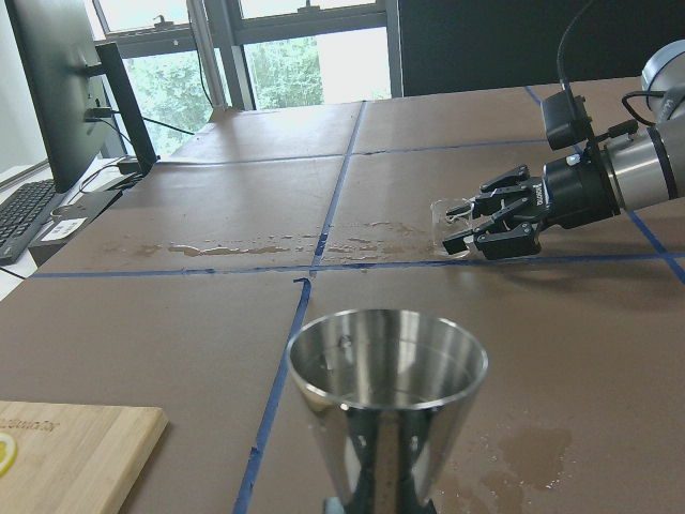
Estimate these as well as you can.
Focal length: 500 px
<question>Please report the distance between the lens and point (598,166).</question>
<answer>I'd say 473 millimetres.</answer>
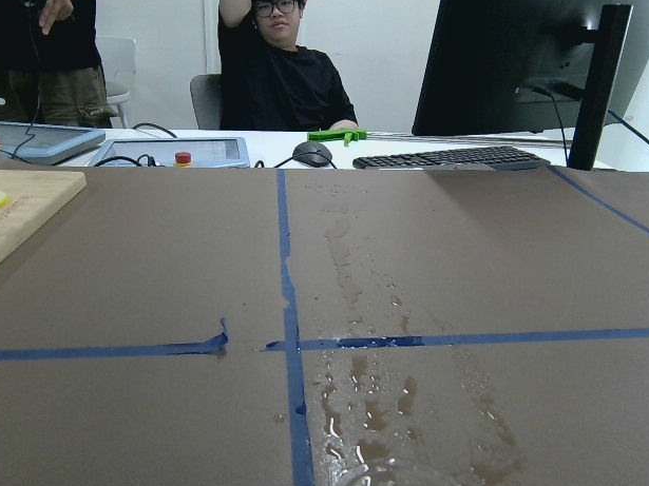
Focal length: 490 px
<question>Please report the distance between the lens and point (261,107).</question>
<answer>I'd say 1631 millimetres.</answer>
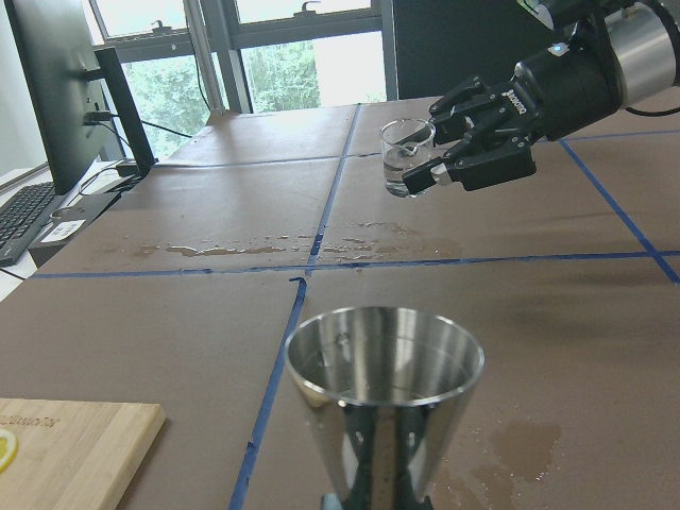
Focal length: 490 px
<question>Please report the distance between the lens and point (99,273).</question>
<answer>I'd say 675 millimetres.</answer>
